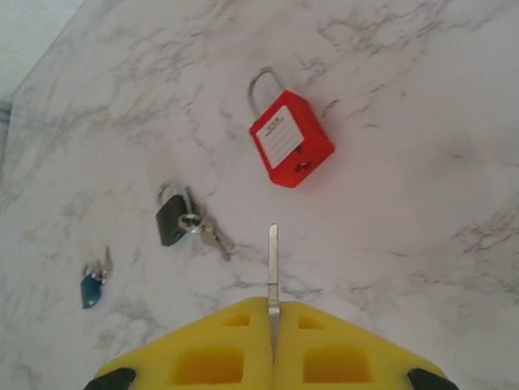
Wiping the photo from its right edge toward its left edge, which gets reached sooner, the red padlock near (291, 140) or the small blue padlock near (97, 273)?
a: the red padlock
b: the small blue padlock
a
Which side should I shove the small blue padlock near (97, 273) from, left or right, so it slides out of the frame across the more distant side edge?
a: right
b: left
b
